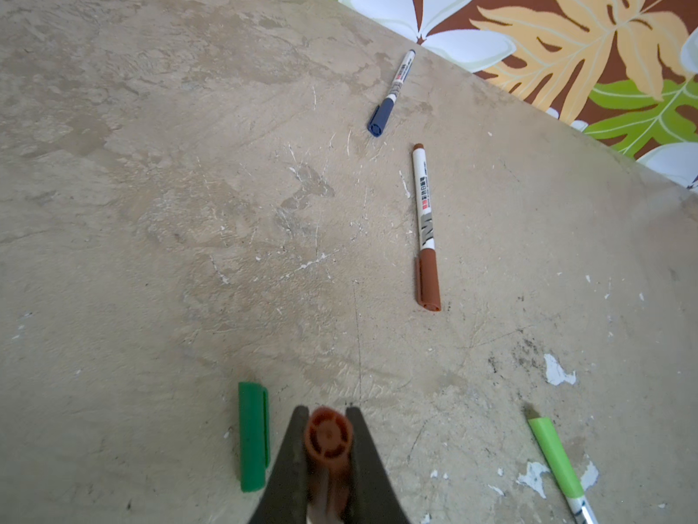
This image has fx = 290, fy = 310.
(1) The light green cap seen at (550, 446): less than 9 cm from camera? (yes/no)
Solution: no
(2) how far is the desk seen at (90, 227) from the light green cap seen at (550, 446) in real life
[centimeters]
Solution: 29.3 cm
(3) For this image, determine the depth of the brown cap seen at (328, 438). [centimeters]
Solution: 7.2 cm
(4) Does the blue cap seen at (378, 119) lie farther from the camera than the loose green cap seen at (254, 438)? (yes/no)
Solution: yes
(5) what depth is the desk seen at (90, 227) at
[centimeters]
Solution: 14.5 cm
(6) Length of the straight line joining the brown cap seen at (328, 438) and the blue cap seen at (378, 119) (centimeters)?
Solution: 24.2 cm
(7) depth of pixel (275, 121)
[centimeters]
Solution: 22.2 cm
